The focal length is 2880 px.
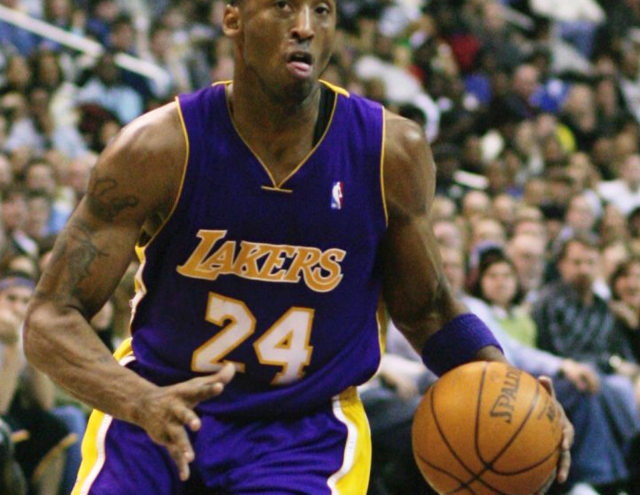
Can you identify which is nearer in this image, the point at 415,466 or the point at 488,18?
the point at 415,466

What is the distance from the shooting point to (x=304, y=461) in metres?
6.47

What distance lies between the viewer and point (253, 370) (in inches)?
257

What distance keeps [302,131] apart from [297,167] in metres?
0.11

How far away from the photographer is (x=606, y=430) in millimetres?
15383

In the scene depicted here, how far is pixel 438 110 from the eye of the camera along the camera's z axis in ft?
84.6

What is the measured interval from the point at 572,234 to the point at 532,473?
1014cm

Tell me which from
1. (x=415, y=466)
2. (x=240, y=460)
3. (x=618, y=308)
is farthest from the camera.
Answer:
(x=618, y=308)

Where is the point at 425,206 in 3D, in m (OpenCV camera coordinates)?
(0.25, -0.10, 6.82)

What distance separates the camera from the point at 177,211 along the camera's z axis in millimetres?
6430

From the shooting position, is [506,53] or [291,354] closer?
[291,354]

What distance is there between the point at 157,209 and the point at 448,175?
15.5 metres

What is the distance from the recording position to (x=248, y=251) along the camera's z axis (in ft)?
21.2

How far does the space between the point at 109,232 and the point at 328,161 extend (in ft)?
1.95

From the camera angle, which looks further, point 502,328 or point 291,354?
point 502,328

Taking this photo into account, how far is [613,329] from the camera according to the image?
16531 millimetres

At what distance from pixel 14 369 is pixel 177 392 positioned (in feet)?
22.9

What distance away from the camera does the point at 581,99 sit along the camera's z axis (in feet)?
87.7

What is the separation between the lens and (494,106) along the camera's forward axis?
83.9 ft

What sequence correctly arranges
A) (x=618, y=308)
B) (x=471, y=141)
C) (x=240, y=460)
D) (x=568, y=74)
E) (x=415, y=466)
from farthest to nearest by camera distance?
1. (x=568, y=74)
2. (x=471, y=141)
3. (x=618, y=308)
4. (x=415, y=466)
5. (x=240, y=460)

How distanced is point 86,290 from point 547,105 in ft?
70.8

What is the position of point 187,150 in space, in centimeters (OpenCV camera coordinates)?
(-30, -22, 645)

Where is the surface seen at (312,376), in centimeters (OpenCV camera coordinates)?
(-2, 29, 661)
